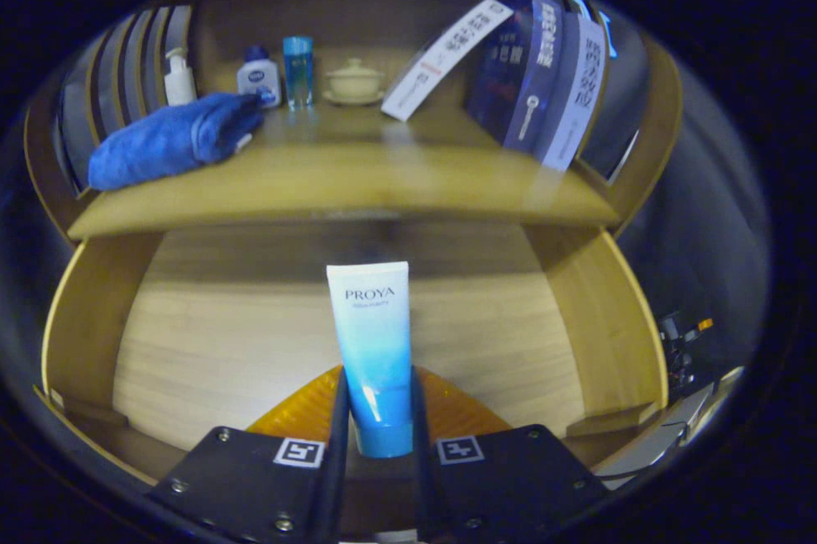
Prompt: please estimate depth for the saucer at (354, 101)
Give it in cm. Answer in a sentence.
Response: The saucer at (354, 101) appears at a camera distance of 28.0 centimeters.

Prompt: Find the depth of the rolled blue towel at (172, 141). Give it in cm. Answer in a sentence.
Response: From the viewpoint of this photo, the rolled blue towel at (172, 141) is 13.9 centimeters away.

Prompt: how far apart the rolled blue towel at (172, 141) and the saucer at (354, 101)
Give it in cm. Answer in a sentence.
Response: The actual distance between the rolled blue towel at (172, 141) and the saucer at (354, 101) is close to 23.1 centimeters.

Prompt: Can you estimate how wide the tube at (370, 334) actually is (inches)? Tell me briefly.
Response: The tube at (370, 334) has a width of 1.3 inches.

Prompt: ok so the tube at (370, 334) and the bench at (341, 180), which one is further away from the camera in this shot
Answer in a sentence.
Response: Out of the tube at (370, 334) and the bench at (341, 180), the one further from the camera is the bench.

